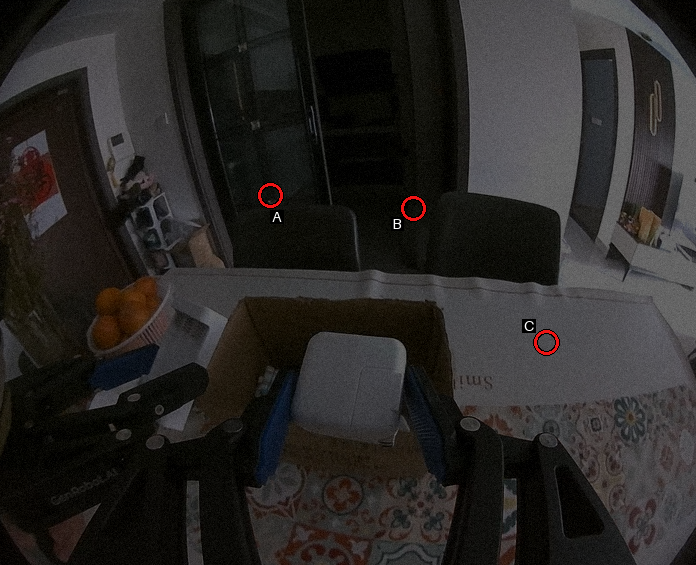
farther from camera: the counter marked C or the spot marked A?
the spot marked A

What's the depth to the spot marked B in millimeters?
1567 mm

